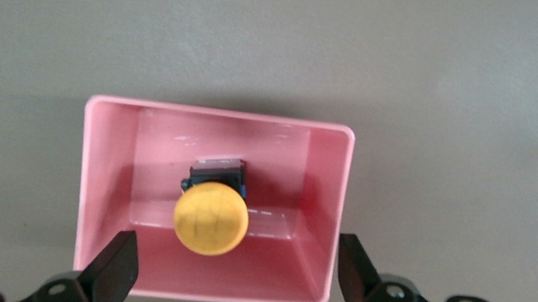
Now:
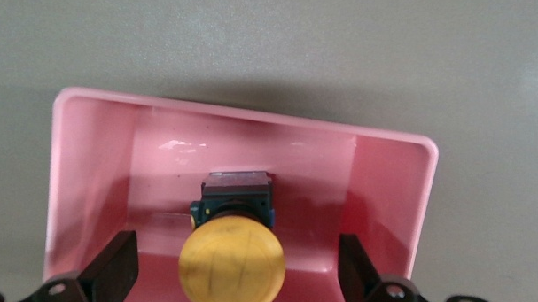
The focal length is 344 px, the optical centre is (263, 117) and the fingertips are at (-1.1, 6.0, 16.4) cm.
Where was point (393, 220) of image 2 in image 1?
[331, 193]
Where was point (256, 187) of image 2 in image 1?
[231, 168]
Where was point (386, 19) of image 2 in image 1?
[331, 40]
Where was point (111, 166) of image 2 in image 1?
[121, 156]
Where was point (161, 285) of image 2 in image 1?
[163, 247]
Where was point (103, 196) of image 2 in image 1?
[115, 179]
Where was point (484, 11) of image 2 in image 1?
[407, 32]
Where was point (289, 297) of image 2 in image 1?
[259, 255]
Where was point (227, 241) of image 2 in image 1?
[207, 198]
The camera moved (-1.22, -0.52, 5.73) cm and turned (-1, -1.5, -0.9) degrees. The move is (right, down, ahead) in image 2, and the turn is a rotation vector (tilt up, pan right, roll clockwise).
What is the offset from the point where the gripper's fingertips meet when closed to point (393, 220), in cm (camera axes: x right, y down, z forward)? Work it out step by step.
Same point in image 1: (331, 193)
Lens distortion: small
Without the rotation = (331, 193) rotated by (1, 1.5, 0.9) degrees = (339, 188)
Shift in x = 339 - 393 = -54 px
Pixels from centre = 339 - 263 = 76 px
Depth = (focal length · move right - pixels from centre · move ahead) / shift = (344 · (-1.22) - 76 · 5.73) / (-54) = (-419.68 - 435.48) / (-54) = -855.16 / (-54) = 15.8 cm
Right of the camera = (x - centre x) · depth / focal length = (393 - 263) · 15.8 / 344 = 6.0 cm
Down from the camera = (y - centre y) · depth / focal length = (220 - 117) · 15.8 / 344 = 4.7 cm
From the fingertips = (right, down, depth) - fingertips = (6.0, 4.7, 15.8) - (-1.1, 6.0, 16.4) = (7.1, -1.3, -0.6) cm
Between the fingers? no
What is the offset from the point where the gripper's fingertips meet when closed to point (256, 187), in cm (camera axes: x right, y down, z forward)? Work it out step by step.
Same point in image 1: (231, 168)
Lens distortion: small
Without the rotation = (231, 168) rotated by (1, 1.5, 0.9) degrees = (239, 161)
Shift in y = 161 - 187 = -26 px
Pixels from centre = 161 - 117 = 44 px
Depth = (focal length · move down - pixels from centre · move ahead) / shift = (344 · (-0.52) - 44 · 5.73) / (-26) = (-178.88 - 252.12) / (-26) = -431 / (-26) = 16.6 cm
Right of the camera = (x - centre x) · depth / focal length = (256 - 263) · 16.6 / 344 = -0.3 cm
Down from the camera = (y - centre y) · depth / focal length = (187 - 117) · 16.6 / 344 = 3.4 cm
From the fingertips = (right, down, depth) - fingertips = (-0.3, 3.4, 16.6) - (-1.1, 6.0, 16.4) = (0.8, -2.6, 0.2) cm
Between the fingers? no
